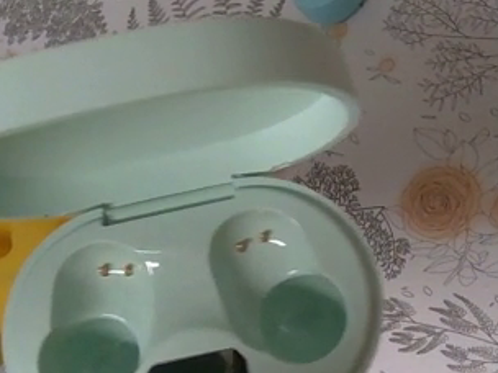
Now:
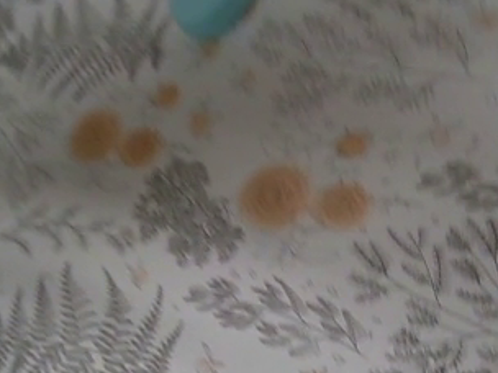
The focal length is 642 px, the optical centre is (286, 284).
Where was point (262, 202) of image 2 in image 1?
[428, 208]
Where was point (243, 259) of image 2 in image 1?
[413, 275]
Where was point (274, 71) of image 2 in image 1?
[418, 53]
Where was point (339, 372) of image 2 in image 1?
out of view
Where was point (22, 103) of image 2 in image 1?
hidden
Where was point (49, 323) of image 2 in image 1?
hidden
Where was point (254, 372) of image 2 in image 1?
out of view
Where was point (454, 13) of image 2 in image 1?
out of view
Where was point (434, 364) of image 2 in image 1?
out of view
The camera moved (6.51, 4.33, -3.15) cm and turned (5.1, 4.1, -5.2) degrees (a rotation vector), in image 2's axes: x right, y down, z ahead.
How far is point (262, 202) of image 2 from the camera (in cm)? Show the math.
Same point in image 1: (428, 208)
Lens distortion: small
With the camera's turn undone = (428, 208) rotated by (-5.1, -4.1, 5.2) degrees = (383, 277)
Shift in x = 383 − 262 = 121 px
Pixels from centre = 383 − 286 = 97 px
Depth = (focal length × move right − pixels from centre × move ahead) / shift = (642 × 6.51 − 97 × (-3.15)) / 121 = (4179.42 − (-305.55)) / 121 = 4484.97 / 121 = 37.1 cm
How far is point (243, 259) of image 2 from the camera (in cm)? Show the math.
Same point in image 1: (413, 275)
Lens distortion: small
With the camera's turn undone = (413, 275) rotated by (-5.1, -4.1, 5.2) degrees = (364, 341)
Shift in x = 364 − 243 = 121 px
Pixels from centre = 364 − 286 = 78 px
Depth = (focal length × move right − pixels from centre × move ahead) / shift = (642 × 6.51 − 78 × (-3.15)) / 121 = (4179.42 − (-245.7)) / 121 = 4425.12 / 121 = 36.6 cm
